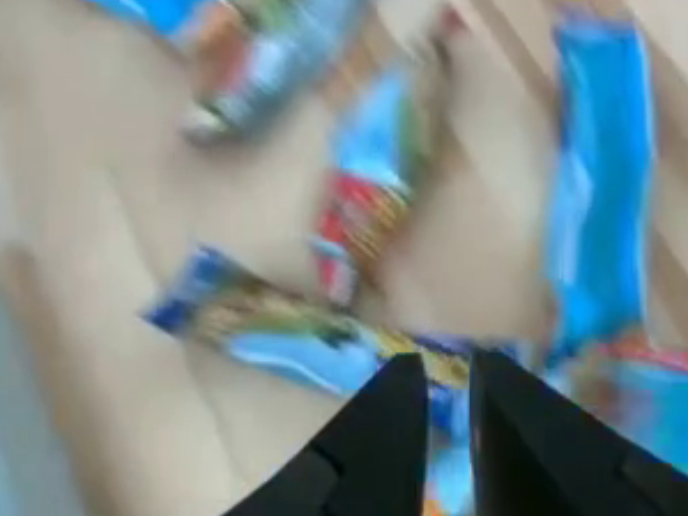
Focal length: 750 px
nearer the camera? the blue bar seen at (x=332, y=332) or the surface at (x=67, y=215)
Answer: the blue bar seen at (x=332, y=332)
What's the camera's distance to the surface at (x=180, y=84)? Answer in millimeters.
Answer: approx. 329 mm
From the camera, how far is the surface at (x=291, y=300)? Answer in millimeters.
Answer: approx. 260 mm
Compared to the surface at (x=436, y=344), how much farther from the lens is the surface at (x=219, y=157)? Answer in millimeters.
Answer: approx. 63 mm
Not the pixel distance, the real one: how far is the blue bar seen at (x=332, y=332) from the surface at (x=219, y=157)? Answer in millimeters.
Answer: approx. 102 mm
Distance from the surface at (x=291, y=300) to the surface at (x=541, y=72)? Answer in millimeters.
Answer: approx. 136 mm
